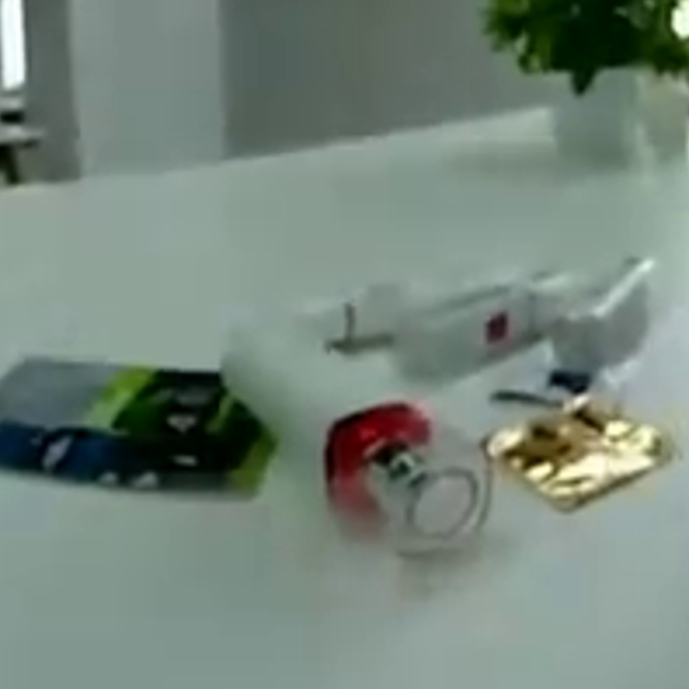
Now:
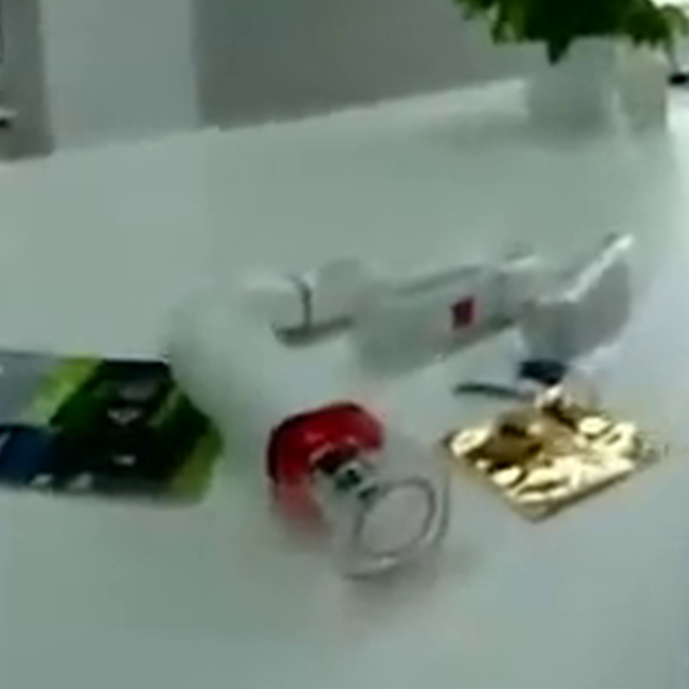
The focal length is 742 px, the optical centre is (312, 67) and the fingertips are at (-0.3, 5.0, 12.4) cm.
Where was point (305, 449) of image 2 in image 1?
[360, 444]
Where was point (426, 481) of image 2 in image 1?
[469, 472]
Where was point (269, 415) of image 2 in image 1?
[323, 417]
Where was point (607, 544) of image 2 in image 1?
[629, 537]
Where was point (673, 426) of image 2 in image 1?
[688, 431]
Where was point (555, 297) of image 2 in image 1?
[583, 313]
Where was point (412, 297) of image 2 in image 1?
[449, 315]
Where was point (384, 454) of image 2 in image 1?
[431, 446]
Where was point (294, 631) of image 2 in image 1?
[342, 617]
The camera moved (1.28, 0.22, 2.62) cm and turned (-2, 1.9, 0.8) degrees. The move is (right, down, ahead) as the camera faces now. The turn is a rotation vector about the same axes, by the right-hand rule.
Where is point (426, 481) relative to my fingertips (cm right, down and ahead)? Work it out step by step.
Same point in image 1: (469, 472)
Lens distortion: too large to triangulate
Depth by eye ~ 19.2 cm
Right of the camera ~ 3.3 cm
Down from the camera ~ 12.2 cm
From the fingertips = (right, down, depth) - fingertips = (3.3, 12.2, 19.2) - (-0.3, 5.0, 12.4) = (3.6, 7.2, 6.8) cm
Would the fingertips close on that exact spot? no
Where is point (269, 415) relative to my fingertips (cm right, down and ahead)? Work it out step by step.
Same point in image 1: (323, 417)
Lens distortion: too large to triangulate
Depth by eye ~ 23.6 cm
Right of the camera ~ -1.5 cm
Down from the camera ~ 12.0 cm
From the fingertips = (right, down, depth) - fingertips = (-1.5, 12.0, 23.6) - (-0.3, 5.0, 12.4) = (-1.2, 7.0, 11.2) cm
Would the fingertips close on that exact spot? no
